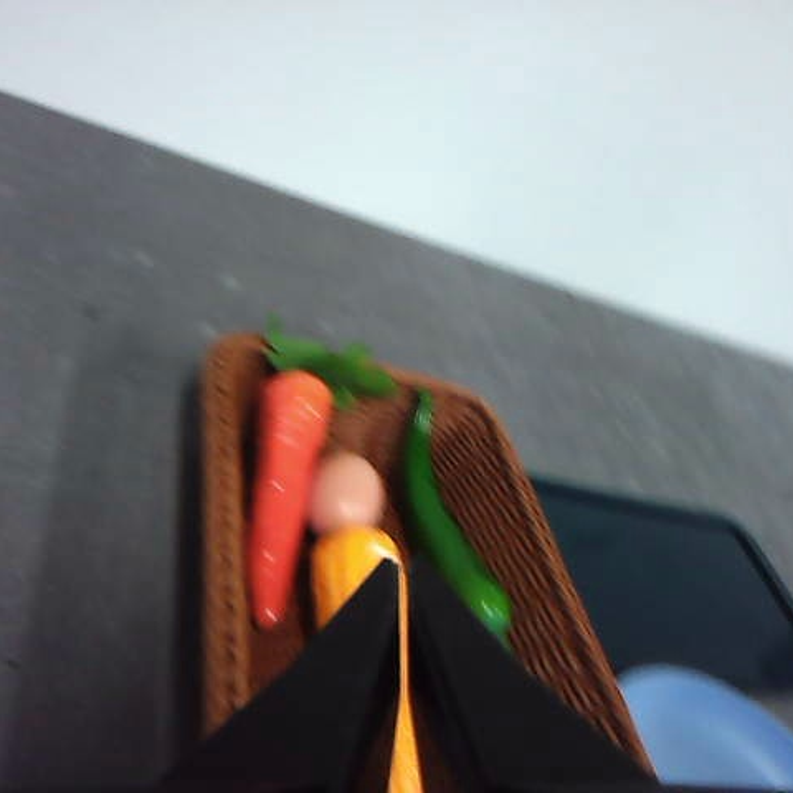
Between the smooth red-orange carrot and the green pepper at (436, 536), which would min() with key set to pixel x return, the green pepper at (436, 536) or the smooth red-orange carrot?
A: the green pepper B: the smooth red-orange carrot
B
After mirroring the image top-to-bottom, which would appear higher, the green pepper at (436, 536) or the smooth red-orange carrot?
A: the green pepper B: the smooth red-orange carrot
A
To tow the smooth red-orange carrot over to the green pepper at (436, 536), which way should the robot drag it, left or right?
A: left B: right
B
